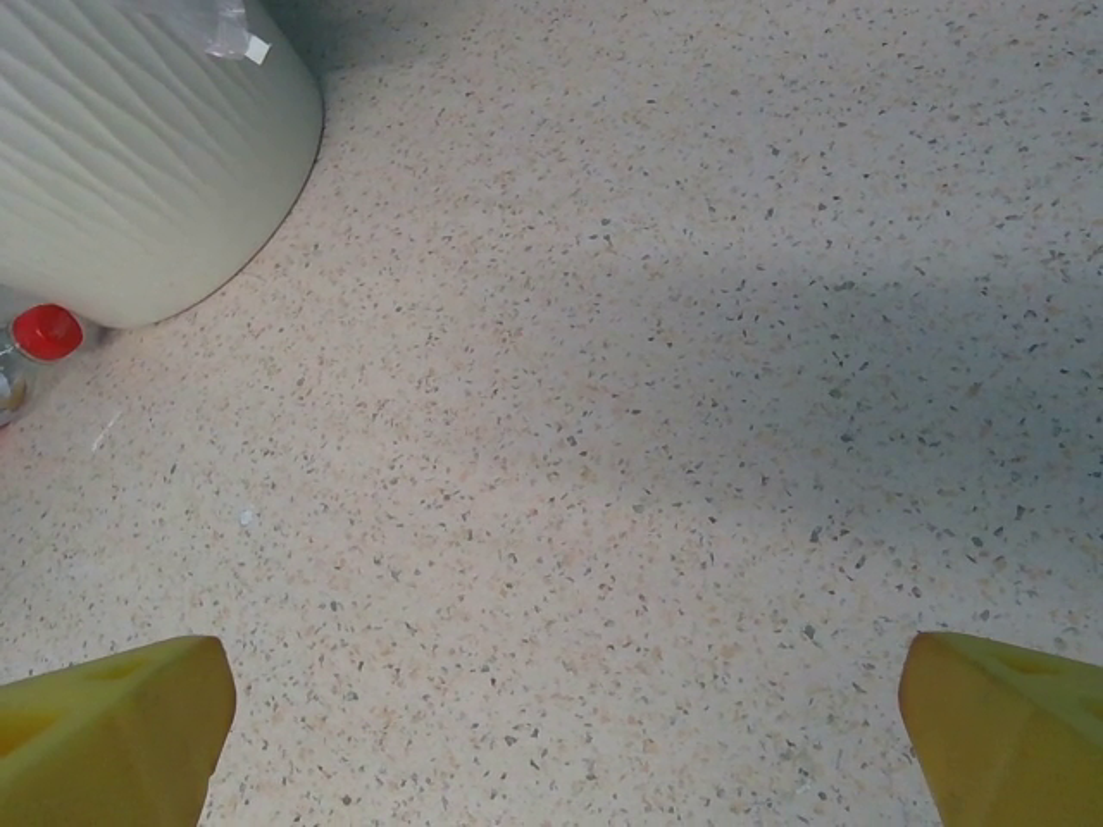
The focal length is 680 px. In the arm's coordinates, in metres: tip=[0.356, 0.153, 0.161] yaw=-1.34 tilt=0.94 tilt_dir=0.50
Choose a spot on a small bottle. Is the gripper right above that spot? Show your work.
Small bottle: at (43, 335)
Spot straight below the gripper: (719, 705)
Offset right in the image ≈ -0.347 m
Offset up in the image ≈ 0.193 m
Image right, in the arm's axes = (cos(yaw), sin(yaw)) = (cos(-1.34), sin(-1.34)) = (0.229, -0.973)
Image up, in the arm's axes = (-sin(yaw), cos(yaw)) = (0.973, 0.229)
Move = offset right · image right + offset up · image up = -0.347 · (0.229, -0.973) + 0.193 · (0.973, 0.229) = (0.108, 0.382) m
New position = tip + move = (0.356, 0.153) + (0.108, 0.382) = (0.464, 0.535) m
Length of the move = √(0.108² + 0.382²) = 0.397 m
Lined up (within 0.02 m)? 0.397 ≥ 0.02, so no
